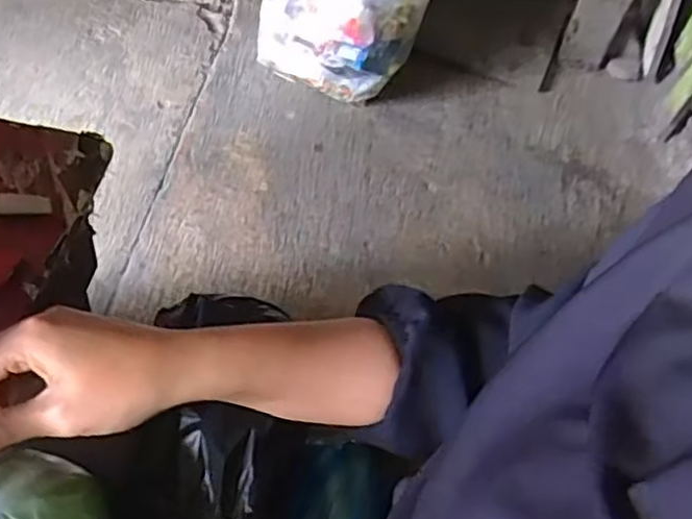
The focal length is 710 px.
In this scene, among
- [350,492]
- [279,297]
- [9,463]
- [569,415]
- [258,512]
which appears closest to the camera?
[569,415]

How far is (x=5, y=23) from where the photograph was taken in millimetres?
1522

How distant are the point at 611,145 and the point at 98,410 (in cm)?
147.3

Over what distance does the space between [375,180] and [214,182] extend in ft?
1.073

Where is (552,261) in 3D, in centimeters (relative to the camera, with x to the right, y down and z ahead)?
(36.9, 0.1, 143.2)

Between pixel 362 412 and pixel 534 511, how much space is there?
0.184 metres

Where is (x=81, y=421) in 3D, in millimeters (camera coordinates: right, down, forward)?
(-136, 83, 347)

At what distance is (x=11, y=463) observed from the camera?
34.7cm

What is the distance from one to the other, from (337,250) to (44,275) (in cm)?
87.2

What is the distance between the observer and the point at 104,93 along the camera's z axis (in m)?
1.482

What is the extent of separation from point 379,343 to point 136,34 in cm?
141.4

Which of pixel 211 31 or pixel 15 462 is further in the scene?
pixel 211 31

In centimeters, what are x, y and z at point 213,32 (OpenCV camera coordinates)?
(-32.6, -54.5, 166.4)

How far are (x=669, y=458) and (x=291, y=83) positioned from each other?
4.685 ft

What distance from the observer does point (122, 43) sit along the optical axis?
1.585m

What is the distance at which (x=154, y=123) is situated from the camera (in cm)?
146.5

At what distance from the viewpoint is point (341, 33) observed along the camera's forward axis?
4.765ft

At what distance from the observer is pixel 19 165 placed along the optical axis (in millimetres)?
564

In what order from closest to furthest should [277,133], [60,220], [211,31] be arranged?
[60,220] < [277,133] < [211,31]

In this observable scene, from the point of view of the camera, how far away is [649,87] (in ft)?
5.504

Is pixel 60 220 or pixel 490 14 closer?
pixel 60 220

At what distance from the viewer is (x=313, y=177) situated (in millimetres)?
1462

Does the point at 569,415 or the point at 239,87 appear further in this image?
the point at 239,87
